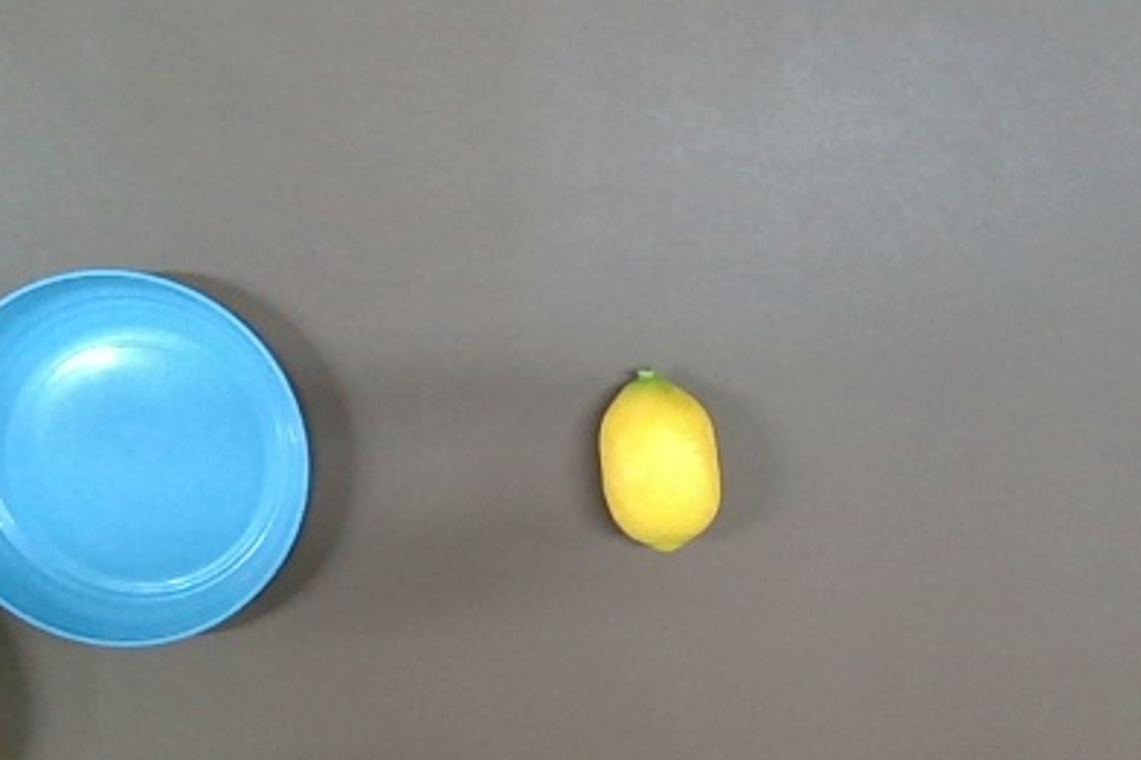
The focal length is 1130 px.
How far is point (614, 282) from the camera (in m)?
0.597
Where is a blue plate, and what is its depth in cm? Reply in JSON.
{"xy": [111, 427], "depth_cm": 59.0}
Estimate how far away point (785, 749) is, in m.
0.629
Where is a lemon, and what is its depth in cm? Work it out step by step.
Pixel: (660, 468)
Endpoints: (659, 378), (659, 549)
Span in the image = 549 − 378 = 171 px
Real span ≈ 8.5 cm
Distance from the camera = focal length × real span / span in the image = 1130 × 8.5 / 171 = 56.2 cm
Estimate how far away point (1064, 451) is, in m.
0.613
